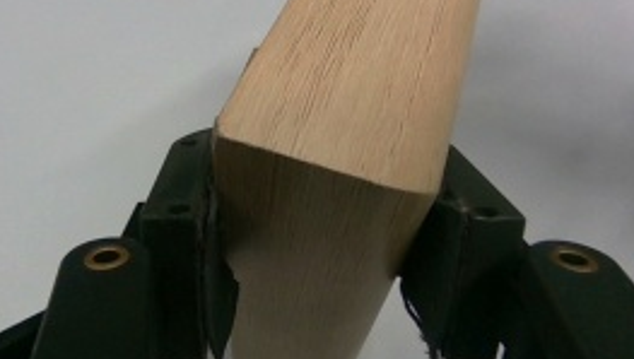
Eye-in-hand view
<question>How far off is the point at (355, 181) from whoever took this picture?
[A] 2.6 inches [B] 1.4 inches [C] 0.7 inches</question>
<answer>[A]</answer>
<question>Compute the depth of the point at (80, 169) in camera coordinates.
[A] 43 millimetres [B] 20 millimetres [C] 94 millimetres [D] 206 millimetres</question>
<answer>[D]</answer>
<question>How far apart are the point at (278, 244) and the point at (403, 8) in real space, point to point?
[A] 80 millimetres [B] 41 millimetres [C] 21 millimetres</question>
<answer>[B]</answer>
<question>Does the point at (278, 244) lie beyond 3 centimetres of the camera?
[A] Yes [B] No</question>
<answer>[A]</answer>
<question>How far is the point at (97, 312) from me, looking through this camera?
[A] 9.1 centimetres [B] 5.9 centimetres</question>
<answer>[B]</answer>
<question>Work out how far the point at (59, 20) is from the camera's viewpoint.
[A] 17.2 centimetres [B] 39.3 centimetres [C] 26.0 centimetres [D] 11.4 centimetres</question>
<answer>[C]</answer>
